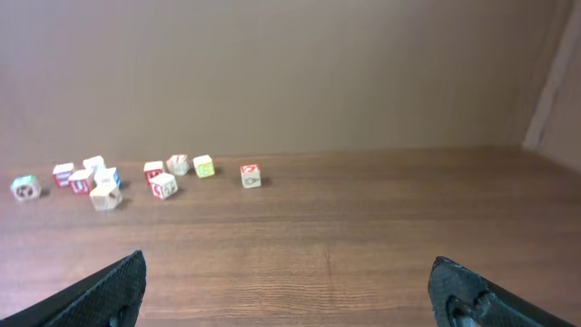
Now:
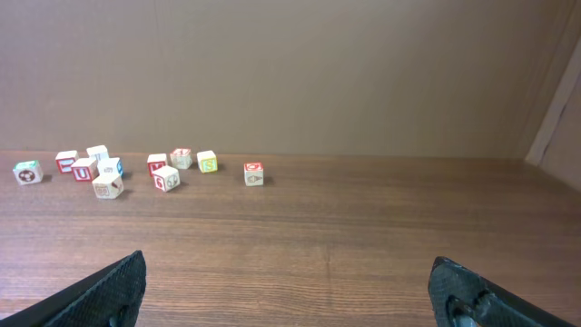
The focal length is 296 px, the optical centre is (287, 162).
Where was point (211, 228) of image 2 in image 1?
[210, 233]
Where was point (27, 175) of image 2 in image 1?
[25, 191]
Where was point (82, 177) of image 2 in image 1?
[79, 190]
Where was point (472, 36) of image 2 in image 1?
[461, 25]
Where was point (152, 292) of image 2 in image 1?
[155, 300]
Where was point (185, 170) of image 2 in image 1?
[182, 176]
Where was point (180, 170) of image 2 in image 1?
[177, 176]
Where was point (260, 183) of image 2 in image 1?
[258, 184]
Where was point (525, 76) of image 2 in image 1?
[516, 62]
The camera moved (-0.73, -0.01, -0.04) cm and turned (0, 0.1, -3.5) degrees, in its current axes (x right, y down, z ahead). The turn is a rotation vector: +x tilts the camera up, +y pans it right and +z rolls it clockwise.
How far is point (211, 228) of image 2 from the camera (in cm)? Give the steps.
Match in image 1: (210, 233)
Lens distortion: small
Without the rotation = (210, 233) rotated by (0, -0.1, 3.5) degrees = (205, 228)
Parallax in x = 205 − 211 = -6 px, too small to triangulate
Estimated depth ≈ 40.1 cm
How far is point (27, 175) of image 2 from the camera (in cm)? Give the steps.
Match in image 1: (25, 191)
Lens distortion: small
Without the rotation = (25, 191) rotated by (0, -0.1, 3.5) degrees = (23, 175)
Parallax in x = 23 − 27 = -4 px, too small to triangulate
Estimated depth ≈ 49.8 cm
